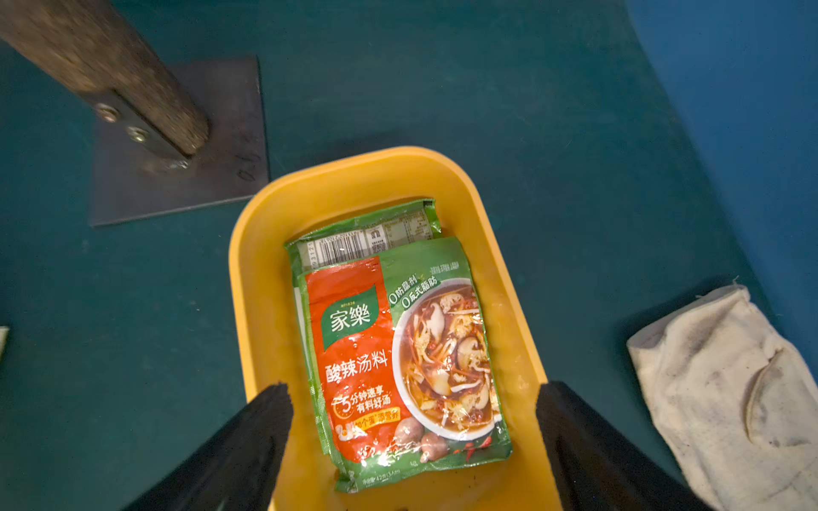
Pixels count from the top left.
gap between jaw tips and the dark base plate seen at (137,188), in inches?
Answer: Close to 11.6 inches.
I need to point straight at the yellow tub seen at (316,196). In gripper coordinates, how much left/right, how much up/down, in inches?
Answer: Move 2.7 inches to the left and 0.9 inches up.
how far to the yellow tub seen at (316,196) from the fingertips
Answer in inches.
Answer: 6.0 inches, roughly.
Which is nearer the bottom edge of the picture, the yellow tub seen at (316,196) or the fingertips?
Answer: The fingertips are nearer the bottom of the picture than the yellow tub seen at (316,196).
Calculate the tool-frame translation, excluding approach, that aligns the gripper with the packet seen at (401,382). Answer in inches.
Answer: The alignment correction needed for the packet seen at (401,382) in the gripper's frame is 0.2 inches to the left and 3.0 inches down.
